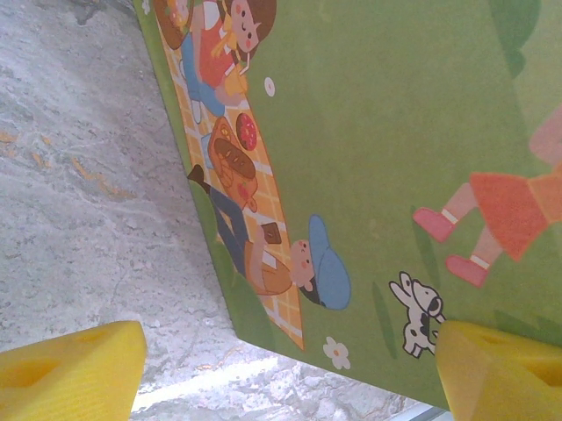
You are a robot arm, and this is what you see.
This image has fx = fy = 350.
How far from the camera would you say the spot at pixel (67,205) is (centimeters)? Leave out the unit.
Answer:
15.7
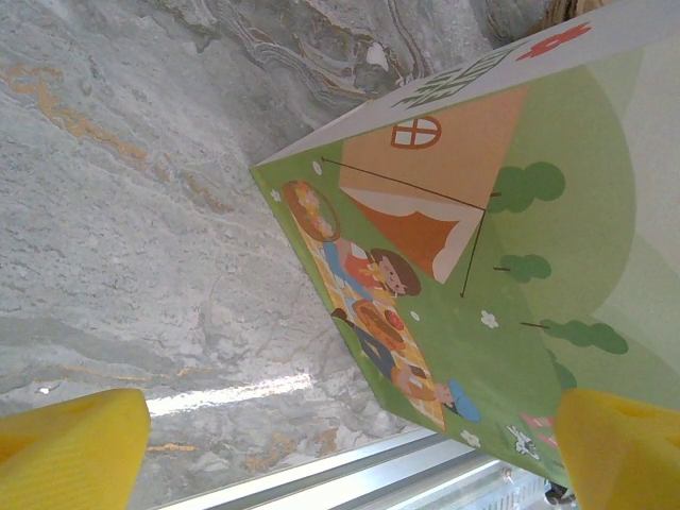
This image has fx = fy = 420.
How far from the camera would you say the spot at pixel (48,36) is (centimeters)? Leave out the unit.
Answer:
18.9
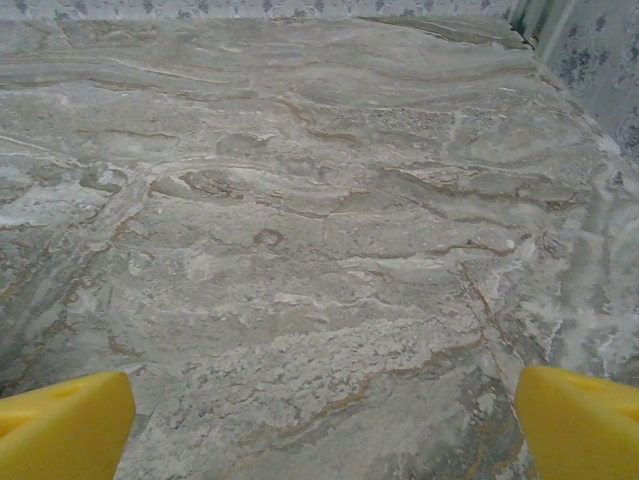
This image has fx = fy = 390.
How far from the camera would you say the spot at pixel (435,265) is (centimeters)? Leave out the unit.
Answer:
19.1
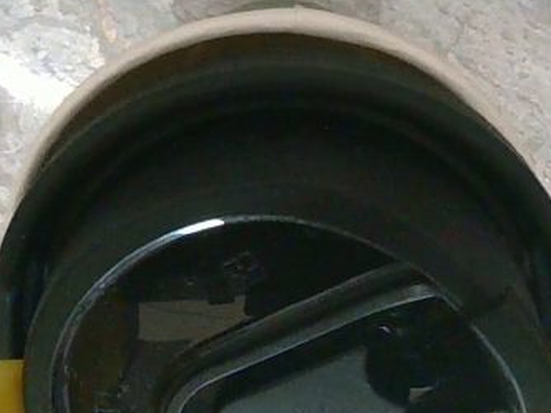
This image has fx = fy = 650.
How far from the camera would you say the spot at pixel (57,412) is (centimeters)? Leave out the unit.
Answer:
9.0
